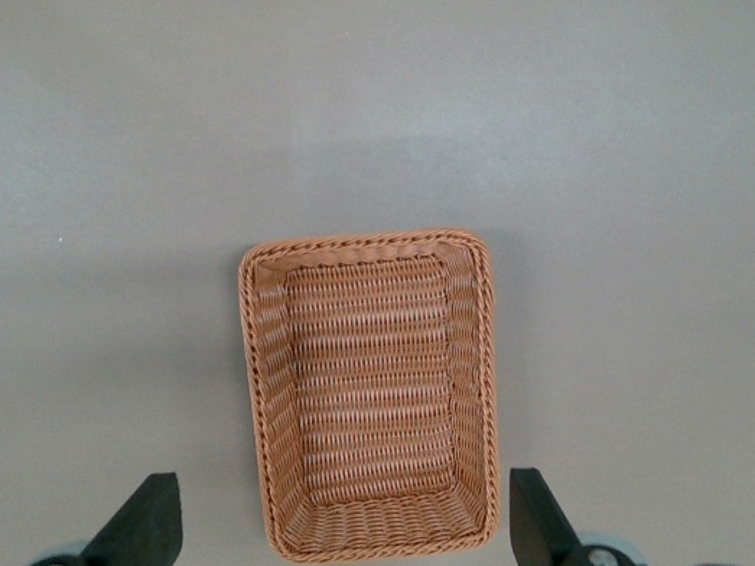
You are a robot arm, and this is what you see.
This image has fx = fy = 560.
**Tool tip moves 70 centimetres along its heading. Still short of the basket seen at <368, 328> afterwards?**
No.

